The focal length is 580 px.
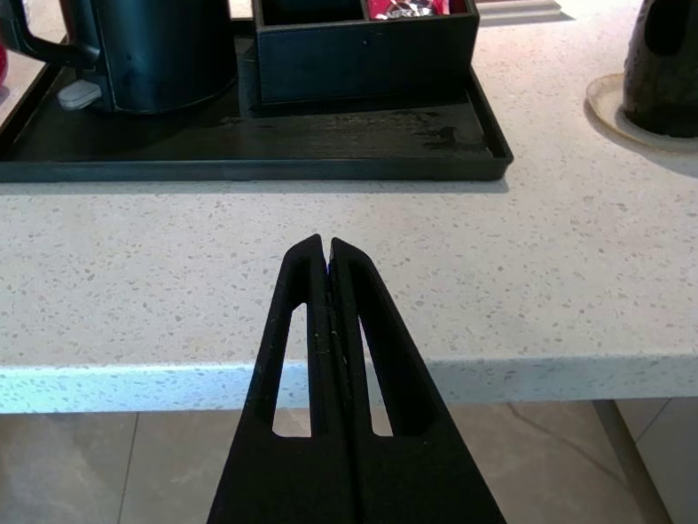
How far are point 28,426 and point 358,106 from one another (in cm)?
112.2

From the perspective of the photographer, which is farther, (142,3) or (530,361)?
(142,3)

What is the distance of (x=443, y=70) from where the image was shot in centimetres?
46.0

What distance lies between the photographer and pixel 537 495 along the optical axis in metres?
1.165

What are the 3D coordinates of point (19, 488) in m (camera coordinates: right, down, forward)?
(-0.682, 0.469, 1.090)

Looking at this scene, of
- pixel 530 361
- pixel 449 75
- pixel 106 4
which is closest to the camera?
pixel 530 361

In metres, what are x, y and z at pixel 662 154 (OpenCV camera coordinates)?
(0.214, -0.073, 0.427)

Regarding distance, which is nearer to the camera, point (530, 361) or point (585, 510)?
point (530, 361)

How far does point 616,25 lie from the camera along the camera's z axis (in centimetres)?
59.7

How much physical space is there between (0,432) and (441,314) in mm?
1241

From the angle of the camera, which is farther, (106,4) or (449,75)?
(449,75)

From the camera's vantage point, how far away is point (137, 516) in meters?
1.076

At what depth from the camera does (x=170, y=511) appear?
108.6 centimetres

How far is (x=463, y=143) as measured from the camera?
421 mm

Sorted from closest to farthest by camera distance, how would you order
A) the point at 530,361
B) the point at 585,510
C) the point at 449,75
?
the point at 530,361 < the point at 449,75 < the point at 585,510

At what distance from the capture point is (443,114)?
0.452 m

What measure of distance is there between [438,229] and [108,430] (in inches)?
42.82

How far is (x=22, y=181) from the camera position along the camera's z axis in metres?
0.367

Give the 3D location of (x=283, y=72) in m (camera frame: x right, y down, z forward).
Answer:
(-0.051, -0.143, 0.435)

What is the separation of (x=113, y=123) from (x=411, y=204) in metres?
0.236

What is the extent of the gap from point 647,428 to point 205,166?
109.5 cm

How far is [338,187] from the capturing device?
1.250ft

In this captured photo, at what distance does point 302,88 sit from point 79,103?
0.169 metres
